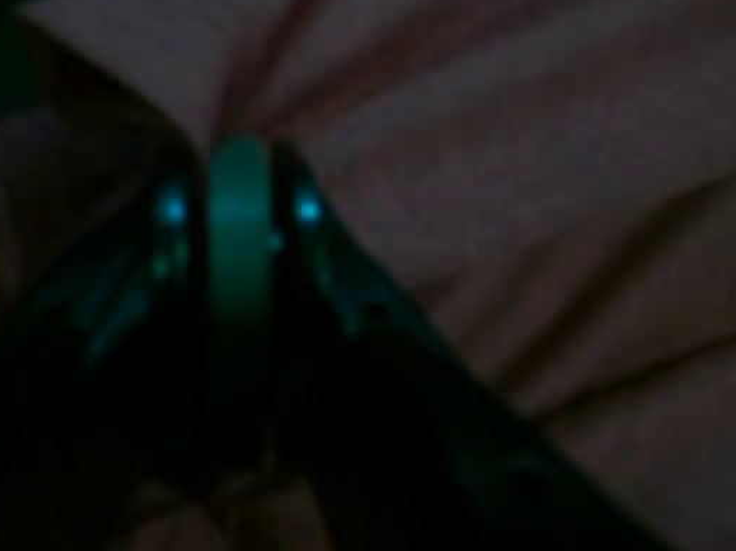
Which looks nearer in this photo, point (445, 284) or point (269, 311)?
point (269, 311)

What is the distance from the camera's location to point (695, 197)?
0.211 m

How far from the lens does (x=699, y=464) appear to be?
22.1cm

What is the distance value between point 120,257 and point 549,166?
13.1cm

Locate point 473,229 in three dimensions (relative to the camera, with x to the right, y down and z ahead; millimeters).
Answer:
(23, -11, 186)

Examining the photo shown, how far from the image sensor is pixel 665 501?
214mm

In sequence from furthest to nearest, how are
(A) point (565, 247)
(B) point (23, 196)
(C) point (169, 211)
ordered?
(A) point (565, 247) → (B) point (23, 196) → (C) point (169, 211)

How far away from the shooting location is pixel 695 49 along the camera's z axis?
8.40 inches

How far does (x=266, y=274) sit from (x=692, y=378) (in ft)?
0.515

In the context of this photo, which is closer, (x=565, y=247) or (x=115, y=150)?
(x=115, y=150)

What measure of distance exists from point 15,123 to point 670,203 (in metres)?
0.158

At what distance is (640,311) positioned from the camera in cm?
20.8

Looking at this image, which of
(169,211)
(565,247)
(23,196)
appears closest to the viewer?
(169,211)

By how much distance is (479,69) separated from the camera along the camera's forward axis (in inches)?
7.25

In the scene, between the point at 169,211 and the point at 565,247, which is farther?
the point at 565,247

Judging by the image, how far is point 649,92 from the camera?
8.14 inches

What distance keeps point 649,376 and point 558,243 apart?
0.046 metres

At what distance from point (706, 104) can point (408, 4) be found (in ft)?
0.285

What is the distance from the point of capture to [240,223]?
0.316 feet

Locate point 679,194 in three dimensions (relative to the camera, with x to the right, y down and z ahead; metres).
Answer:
(0.075, -0.021, 0.209)

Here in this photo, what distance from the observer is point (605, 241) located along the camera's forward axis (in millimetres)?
203

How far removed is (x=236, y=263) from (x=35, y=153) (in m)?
0.073

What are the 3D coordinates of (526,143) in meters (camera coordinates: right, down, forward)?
(0.036, -0.032, 0.193)
